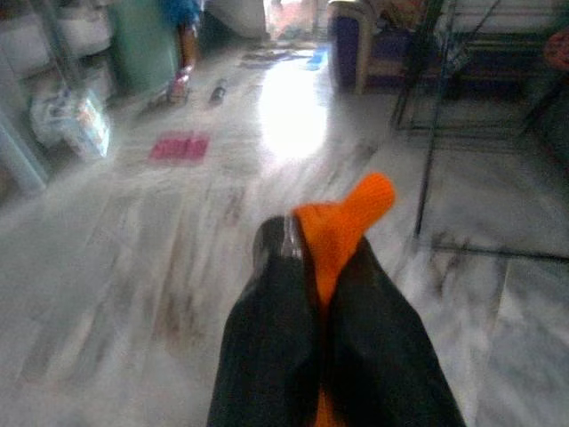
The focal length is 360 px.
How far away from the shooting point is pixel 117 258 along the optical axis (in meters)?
1.16

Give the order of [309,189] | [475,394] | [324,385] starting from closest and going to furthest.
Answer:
[324,385] < [475,394] < [309,189]

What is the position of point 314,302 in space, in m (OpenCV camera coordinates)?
(0.005, 0.016, 0.062)

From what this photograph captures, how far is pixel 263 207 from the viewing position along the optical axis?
133.4 centimetres

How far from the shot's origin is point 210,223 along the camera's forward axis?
1.27 m

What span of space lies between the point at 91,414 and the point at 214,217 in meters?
0.68

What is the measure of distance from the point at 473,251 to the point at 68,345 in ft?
3.98

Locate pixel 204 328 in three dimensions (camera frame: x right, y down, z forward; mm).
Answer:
(-227, 311, 963)

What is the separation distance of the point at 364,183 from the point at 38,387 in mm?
1089

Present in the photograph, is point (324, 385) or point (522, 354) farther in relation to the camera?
point (522, 354)

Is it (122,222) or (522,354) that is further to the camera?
(122,222)

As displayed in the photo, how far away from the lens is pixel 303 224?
75mm

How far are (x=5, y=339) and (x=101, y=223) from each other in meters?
0.46

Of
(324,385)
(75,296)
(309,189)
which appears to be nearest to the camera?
(324,385)

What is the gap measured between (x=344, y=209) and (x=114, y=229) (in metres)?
1.35

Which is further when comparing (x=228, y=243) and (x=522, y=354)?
(x=228, y=243)

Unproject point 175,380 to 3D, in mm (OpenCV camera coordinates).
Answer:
(-274, 406, 866)

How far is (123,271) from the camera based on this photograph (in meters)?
1.12

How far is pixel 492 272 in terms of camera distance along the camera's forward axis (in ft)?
3.53

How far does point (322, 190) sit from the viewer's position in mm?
1405

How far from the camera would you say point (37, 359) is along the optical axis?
0.91 m

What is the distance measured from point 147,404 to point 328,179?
99.2 centimetres

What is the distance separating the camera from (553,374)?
0.85 meters
